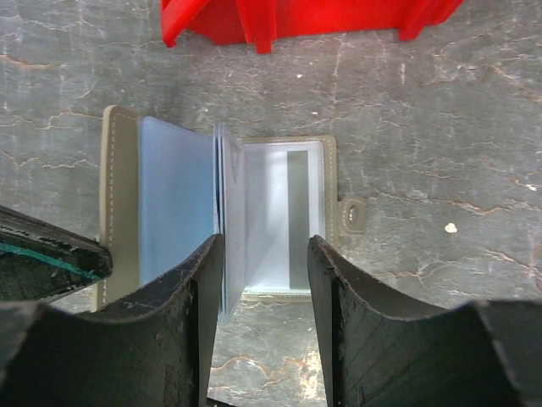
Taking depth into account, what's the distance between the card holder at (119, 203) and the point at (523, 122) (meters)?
Around 0.238 m, point to point.
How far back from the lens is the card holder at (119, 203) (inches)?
Roughly 5.5 in.
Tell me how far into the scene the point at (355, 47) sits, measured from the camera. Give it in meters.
0.211 m, roughly.
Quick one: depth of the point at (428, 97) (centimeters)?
It's 20.9 cm away.
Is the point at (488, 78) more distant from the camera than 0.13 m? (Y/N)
Y
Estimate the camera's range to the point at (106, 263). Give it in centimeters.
13.4 cm.
